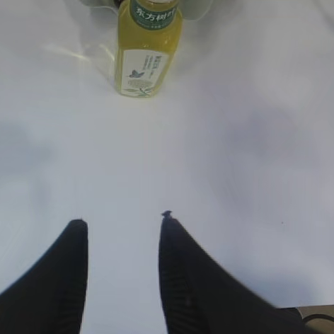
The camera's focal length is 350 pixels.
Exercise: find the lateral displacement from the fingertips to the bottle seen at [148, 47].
2.6 cm right

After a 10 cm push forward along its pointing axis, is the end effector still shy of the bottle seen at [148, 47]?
yes

